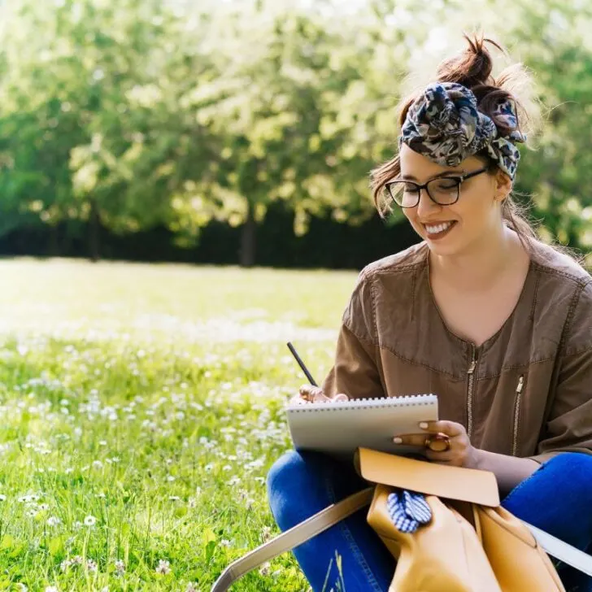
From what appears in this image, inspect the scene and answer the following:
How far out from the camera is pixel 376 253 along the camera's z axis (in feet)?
97.7

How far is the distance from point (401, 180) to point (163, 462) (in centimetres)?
190

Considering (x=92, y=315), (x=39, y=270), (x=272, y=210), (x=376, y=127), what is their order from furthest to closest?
1. (x=272, y=210)
2. (x=376, y=127)
3. (x=39, y=270)
4. (x=92, y=315)

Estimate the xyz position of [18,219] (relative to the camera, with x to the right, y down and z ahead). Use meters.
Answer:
(-9.95, -2.72, 34.03)

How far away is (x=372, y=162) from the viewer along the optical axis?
2756cm

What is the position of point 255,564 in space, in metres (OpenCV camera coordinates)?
(-0.10, 0.65, 2.30)

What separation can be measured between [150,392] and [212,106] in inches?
968

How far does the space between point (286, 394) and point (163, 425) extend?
123 cm

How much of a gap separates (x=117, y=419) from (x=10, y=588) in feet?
7.12

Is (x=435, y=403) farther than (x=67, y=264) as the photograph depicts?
No

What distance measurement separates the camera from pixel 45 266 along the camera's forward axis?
969 inches

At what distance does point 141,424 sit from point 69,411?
0.55m

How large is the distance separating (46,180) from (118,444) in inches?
1207

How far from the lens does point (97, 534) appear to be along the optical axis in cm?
296

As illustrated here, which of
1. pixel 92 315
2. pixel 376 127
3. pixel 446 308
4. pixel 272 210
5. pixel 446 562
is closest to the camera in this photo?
pixel 446 562

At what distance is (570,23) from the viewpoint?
2516 cm

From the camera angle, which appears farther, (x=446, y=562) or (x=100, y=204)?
(x=100, y=204)

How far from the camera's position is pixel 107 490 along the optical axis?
3418 millimetres

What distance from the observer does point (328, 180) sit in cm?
2886

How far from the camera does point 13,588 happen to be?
261 cm

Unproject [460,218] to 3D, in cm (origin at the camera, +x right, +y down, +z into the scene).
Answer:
(45, -21, 258)

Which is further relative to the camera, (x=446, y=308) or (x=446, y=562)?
(x=446, y=308)

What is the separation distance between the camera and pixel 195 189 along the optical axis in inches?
1199
